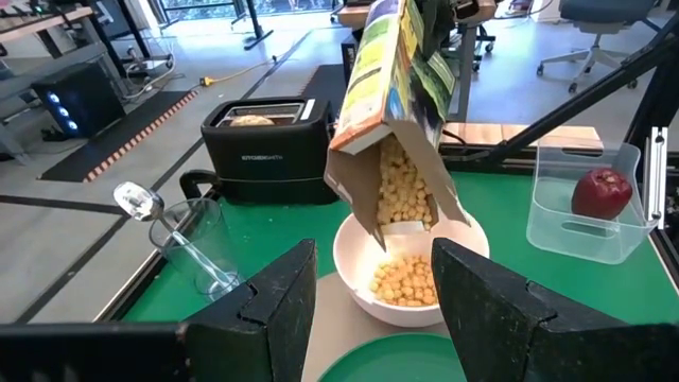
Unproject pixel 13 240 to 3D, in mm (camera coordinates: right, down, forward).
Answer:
(-1921, 267, 1982)

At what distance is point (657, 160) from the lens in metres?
0.51

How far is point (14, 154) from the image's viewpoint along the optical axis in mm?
2655

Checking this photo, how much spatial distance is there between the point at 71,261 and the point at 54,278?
0.346ft

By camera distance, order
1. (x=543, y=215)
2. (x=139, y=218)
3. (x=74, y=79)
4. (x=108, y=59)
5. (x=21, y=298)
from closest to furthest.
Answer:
(x=139, y=218), (x=543, y=215), (x=21, y=298), (x=74, y=79), (x=108, y=59)

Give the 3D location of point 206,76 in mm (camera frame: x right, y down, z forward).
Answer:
(-1429, -1228, 3573)

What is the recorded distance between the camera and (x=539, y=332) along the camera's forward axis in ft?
0.19

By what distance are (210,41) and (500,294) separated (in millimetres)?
5161

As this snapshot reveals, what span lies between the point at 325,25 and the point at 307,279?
4.97 metres

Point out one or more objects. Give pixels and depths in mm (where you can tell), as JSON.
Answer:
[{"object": "spoon", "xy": [139, 198], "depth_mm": 416}, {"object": "clear stemmed glass", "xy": [196, 249]}]

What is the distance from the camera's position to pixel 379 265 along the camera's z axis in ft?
1.46

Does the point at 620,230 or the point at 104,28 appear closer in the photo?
the point at 620,230

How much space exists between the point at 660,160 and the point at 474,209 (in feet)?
0.90

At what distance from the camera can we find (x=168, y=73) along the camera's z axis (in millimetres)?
3826

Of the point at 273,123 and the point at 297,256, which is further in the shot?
the point at 273,123

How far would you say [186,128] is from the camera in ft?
9.33

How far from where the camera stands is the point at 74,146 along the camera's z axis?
2800mm

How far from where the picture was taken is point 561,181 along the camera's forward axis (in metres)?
0.60
